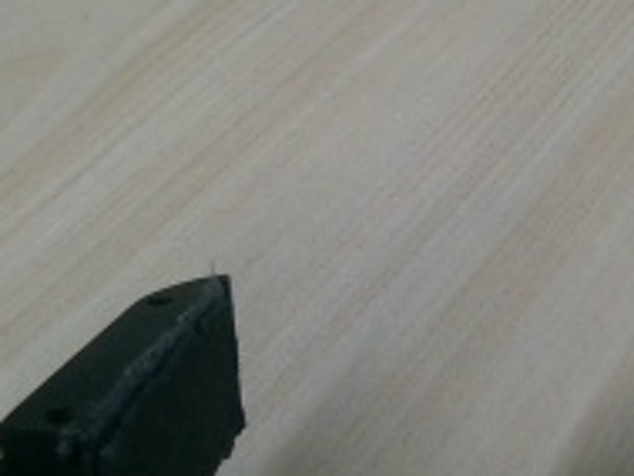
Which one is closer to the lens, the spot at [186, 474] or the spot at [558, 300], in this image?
spot at [186, 474]
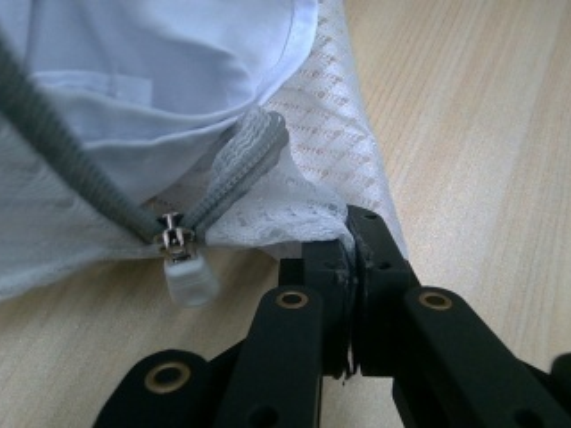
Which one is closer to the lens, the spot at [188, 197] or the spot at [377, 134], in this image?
spot at [188, 197]
